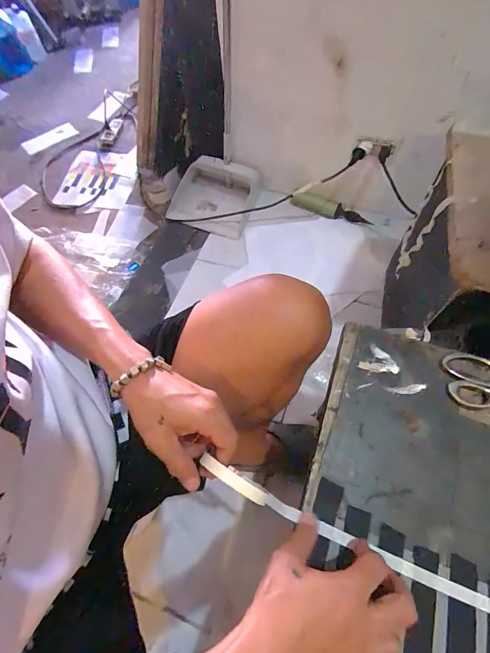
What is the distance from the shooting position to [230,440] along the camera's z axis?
32.8cm

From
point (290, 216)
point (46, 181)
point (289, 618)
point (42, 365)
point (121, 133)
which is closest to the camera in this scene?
point (289, 618)

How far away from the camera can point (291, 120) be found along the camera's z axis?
942 mm

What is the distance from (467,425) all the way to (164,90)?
3.922ft

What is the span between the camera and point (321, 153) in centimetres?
100.2

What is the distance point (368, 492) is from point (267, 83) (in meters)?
0.97

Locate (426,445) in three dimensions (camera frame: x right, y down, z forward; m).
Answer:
(0.207, 0.136, 0.371)

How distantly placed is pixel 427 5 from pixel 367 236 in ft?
1.84

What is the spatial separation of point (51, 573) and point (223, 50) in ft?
3.35

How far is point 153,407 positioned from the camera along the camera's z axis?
12.17 inches

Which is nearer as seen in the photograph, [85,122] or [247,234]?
[247,234]

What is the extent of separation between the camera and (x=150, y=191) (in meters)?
1.19

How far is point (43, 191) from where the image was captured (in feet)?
4.08

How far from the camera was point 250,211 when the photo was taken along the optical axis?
3.256 ft

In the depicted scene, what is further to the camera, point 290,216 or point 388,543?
point 290,216

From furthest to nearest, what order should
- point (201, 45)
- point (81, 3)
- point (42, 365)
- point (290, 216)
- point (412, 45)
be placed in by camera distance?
point (81, 3) > point (290, 216) > point (201, 45) > point (412, 45) > point (42, 365)

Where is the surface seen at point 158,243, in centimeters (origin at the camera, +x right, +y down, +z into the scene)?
(-29.3, -28.1, 110.1)

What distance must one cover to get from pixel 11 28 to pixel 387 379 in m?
2.33

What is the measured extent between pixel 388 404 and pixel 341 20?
0.60 m

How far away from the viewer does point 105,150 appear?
1404 mm

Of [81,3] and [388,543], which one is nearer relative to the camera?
[388,543]

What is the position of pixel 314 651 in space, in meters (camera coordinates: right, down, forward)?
(0.050, 0.236, 0.236)

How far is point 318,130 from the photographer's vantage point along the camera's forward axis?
918mm
